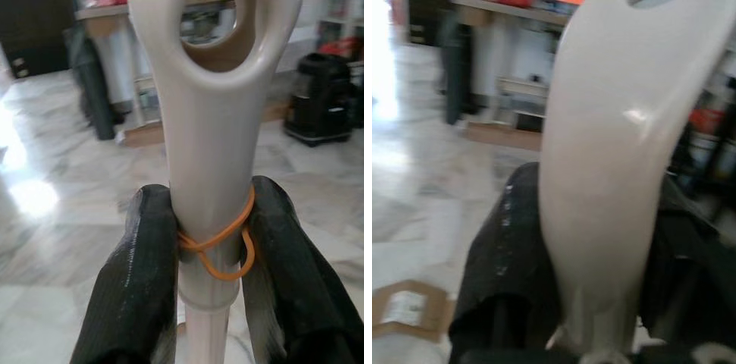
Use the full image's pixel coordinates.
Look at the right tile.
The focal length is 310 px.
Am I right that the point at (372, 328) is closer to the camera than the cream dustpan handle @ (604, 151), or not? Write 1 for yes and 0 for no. 0
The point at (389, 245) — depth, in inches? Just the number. 40.1
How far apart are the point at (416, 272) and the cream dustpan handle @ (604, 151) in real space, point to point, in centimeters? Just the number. 102.0
